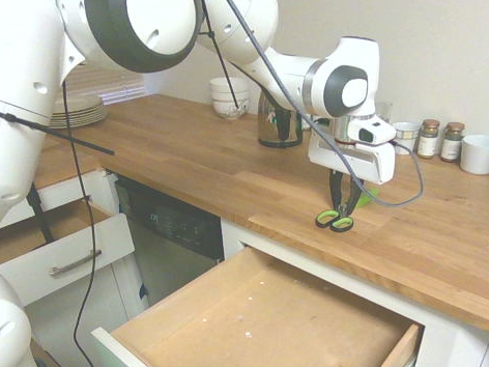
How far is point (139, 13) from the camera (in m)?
0.328
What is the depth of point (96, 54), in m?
0.377
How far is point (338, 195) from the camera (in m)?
0.885
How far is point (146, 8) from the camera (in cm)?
32.8
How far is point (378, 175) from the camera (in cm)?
76.8
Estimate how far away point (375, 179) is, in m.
0.778
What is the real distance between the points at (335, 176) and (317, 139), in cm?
8.7
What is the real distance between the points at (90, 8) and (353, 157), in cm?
55.9
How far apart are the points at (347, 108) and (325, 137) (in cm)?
15.8
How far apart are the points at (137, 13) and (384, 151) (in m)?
0.522
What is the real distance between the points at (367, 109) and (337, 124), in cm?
6.1
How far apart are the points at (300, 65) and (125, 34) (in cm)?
41.1
